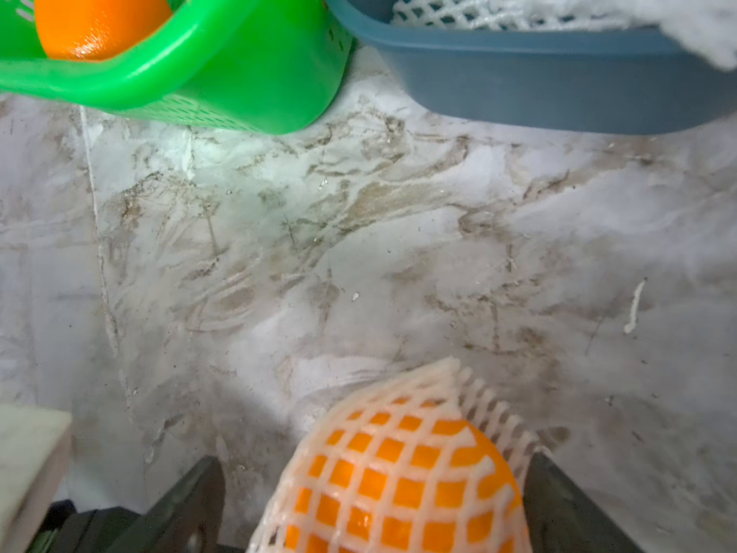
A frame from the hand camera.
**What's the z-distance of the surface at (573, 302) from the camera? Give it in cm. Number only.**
13.8

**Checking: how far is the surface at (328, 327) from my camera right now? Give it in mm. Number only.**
179

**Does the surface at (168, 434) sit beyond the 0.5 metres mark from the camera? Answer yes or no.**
no

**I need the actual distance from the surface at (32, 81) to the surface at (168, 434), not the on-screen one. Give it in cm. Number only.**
16.8

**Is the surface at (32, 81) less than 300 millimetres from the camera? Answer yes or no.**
yes

